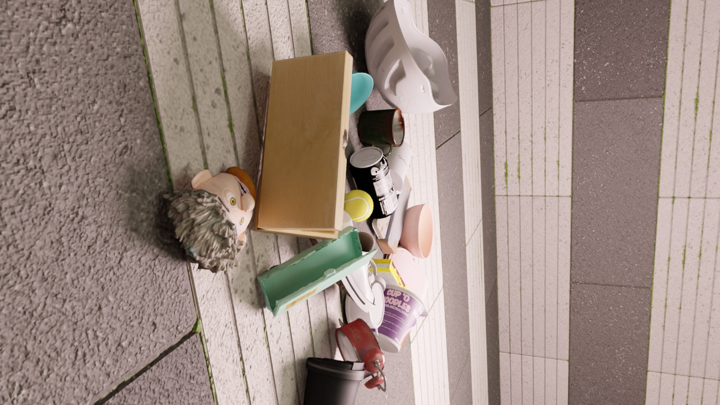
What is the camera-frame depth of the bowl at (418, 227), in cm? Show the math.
Edge pixels: (426, 203), (415, 256)
True size parallel to the image plane: about 14.5 cm
Size in pixels = sqrt((426 - 415)^2 + (256 - 203)^2) = 54 px
Focal length: about 520 px
Depth = focal length * true size / size in pixels = 520 * 14.5 / 54 = 139.6 cm
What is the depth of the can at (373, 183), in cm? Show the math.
Edge pixels: (362, 147), (384, 217)
True size parallel to the image plane: about 15.8 cm
Size in pixels = sqrt((384 - 362)^2 + (217 - 147)^2) = 73 px
Depth = focal length * true size / size in pixels = 520 * 15.8 / 73 = 112.5 cm
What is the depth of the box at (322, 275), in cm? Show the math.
Edge pixels: (269, 309), (375, 249)
True size parallel to the image plane: about 19.3 cm
Size in pixels = sqrt((375 - 269)^2 + (309 - 249)^2) = 122 px
Depth = focal length * true size / size in pixels = 520 * 19.3 / 122 = 82.3 cm
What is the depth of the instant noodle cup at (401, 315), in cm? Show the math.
Edge pixels: (394, 285), (394, 353)
True size parallel to the image plane: about 15.7 cm
Size in pixels = 353 - 285 = 68 px
Depth = focal length * true size / size in pixels = 520 * 15.7 / 68 = 120.1 cm
